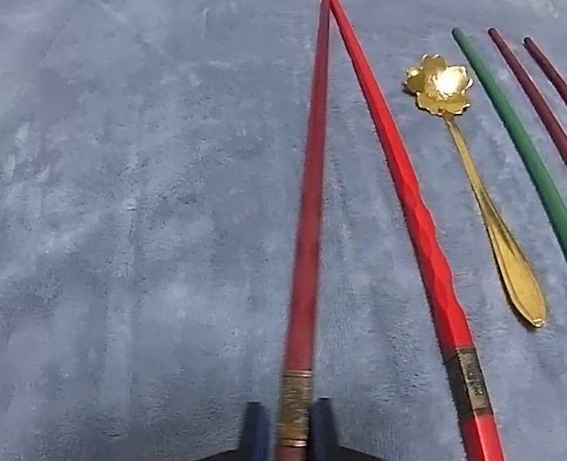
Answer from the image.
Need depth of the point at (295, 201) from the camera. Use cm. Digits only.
16.3

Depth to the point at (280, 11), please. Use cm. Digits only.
24.1

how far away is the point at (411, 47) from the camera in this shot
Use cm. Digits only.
22.3

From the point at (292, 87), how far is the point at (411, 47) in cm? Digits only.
6.7

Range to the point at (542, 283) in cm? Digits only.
14.6

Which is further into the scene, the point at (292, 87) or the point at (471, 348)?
point at (292, 87)

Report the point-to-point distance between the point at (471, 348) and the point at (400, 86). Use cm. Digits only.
12.0

